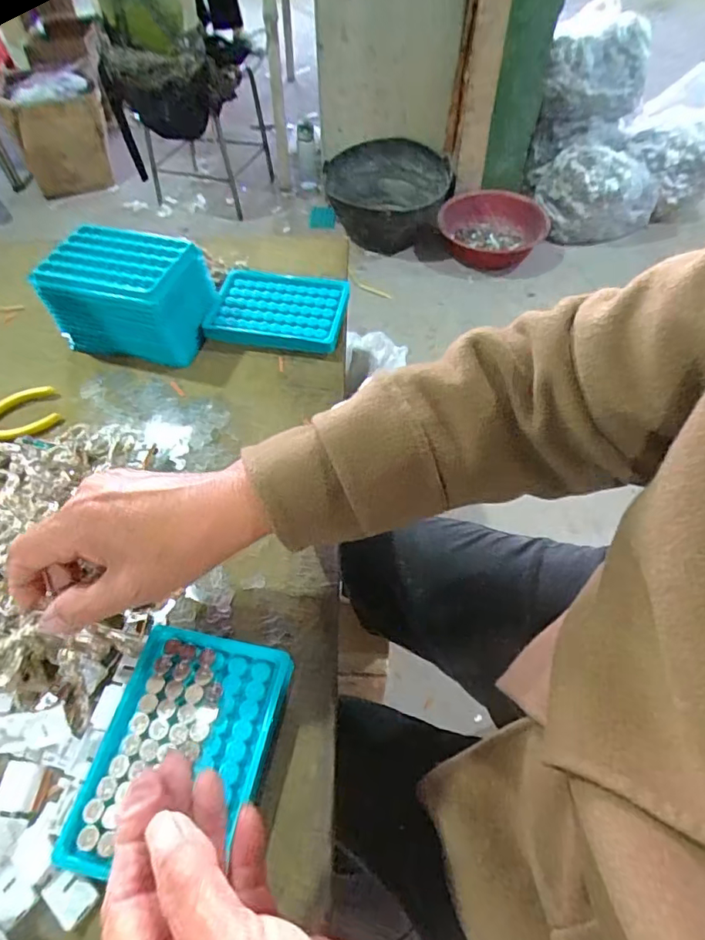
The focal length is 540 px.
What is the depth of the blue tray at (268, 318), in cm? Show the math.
Opposite edges: (215, 305), (345, 320)
Physical span ≈ 13.4 cm
Span in pixels = √((345 - 215)² + (320 - 305)²) = 131 px
Depth = focal length · physical span / span in pixels = 540 · 13.4 / 131 = 55.2 cm
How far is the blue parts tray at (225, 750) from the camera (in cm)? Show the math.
Opposite edges: (214, 635), (101, 883)
Physical span ≈ 16.0 cm
Span in pixels = √((214 - 101)² + (883 - 635)²) = 273 px
Depth = focal length · physical span / span in pixels = 540 · 16.0 / 273 = 31.6 cm
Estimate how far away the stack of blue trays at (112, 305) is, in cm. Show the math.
Opposite edges: (33, 290), (217, 290)
Physical span ≈ 17.7 cm
Span in pixels = 217 - 33 = 184 px
Depth = focal length · physical span / span in pixels = 540 · 17.7 / 184 = 51.9 cm
